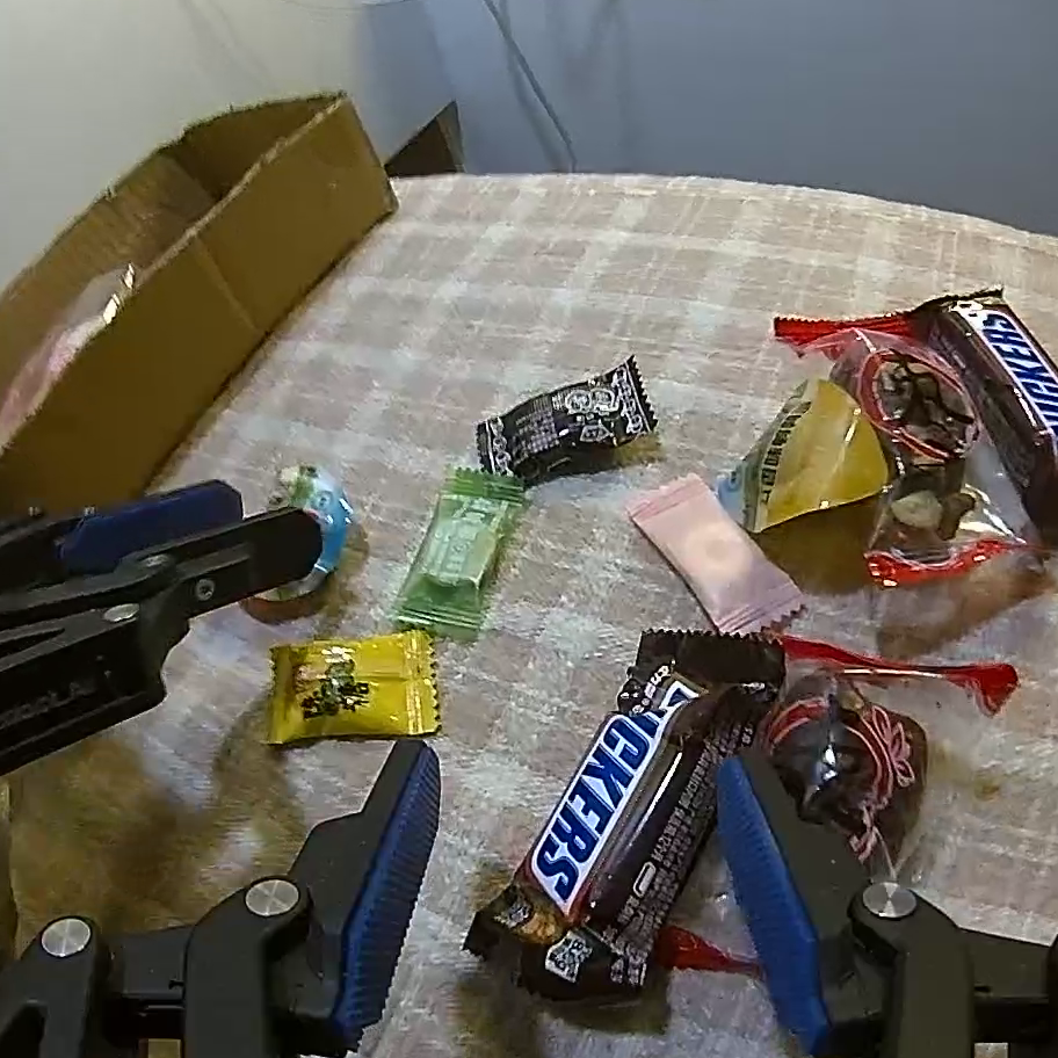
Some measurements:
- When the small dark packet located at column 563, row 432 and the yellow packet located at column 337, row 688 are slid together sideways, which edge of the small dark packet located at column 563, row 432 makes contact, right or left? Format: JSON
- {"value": "left"}
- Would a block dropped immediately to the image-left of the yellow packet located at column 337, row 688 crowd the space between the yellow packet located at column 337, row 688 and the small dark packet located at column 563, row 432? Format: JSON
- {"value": "no"}
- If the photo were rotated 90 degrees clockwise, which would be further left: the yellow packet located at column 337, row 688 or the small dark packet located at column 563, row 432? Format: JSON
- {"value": "the yellow packet"}
